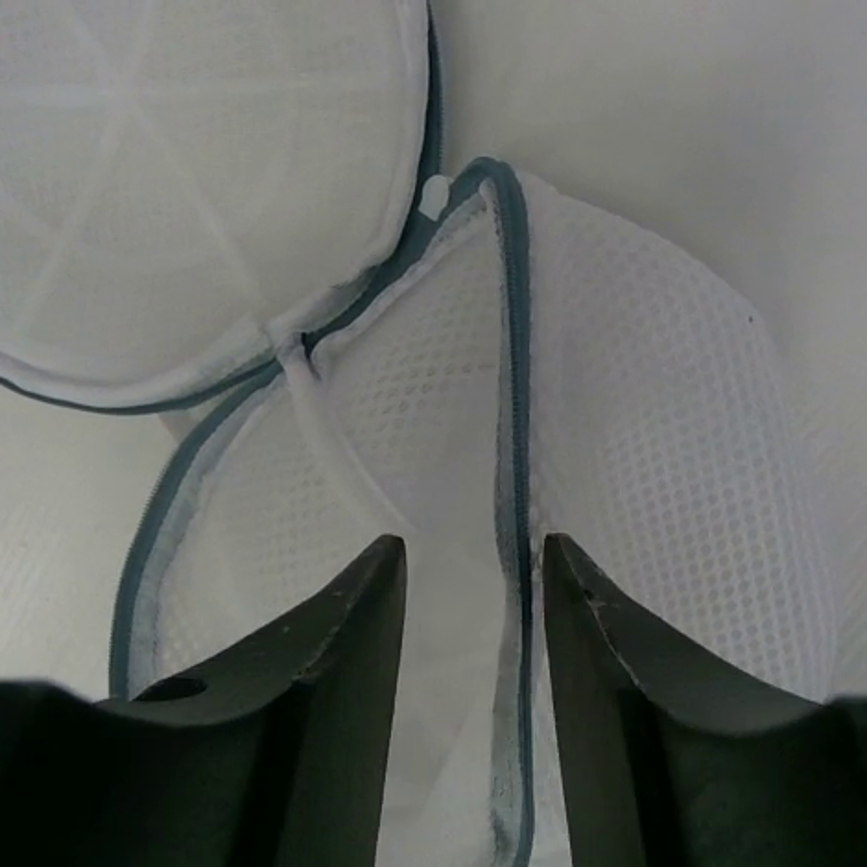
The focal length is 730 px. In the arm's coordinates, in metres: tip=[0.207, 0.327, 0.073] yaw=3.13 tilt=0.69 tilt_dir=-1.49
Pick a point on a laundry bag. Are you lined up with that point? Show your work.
Laundry bag: at (657, 443)
Going straight down, the gripper lands at: (482, 509)
Error right in the image ~ 0.043 m
Error up in the image ~ 0.016 m
Image right, in the arm's axes = (cos(yaw), sin(yaw)) = (cos(3.13), sin(3.13)) = (-1.000, 0.012)
Image up, in the arm's axes = (-sin(yaw), cos(yaw)) = (-0.012, -1.000)
Move = error right * image right + error up * image up = 0.043 * (-1.000, 0.012) + 0.016 * (-0.012, -1.000) = (-0.043, -0.015) m
Target = tip + move = (0.207, 0.327) + (-0.043, -0.015) = (0.164, 0.312) m
Distance to move = sqrt((-0.043)**2 + (-0.015)**2) = 0.046 m
Lined up (within 0.02 m)? 0.046 >= 0.02, so no
